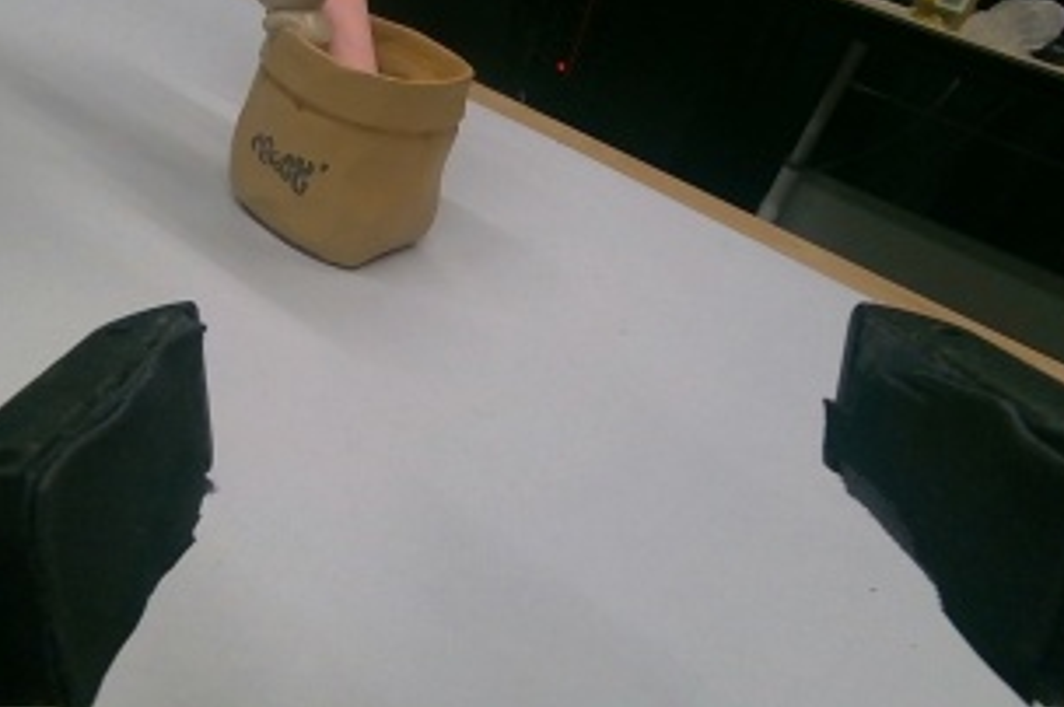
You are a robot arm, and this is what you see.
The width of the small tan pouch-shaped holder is 77 mm.
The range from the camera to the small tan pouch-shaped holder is 265 mm.
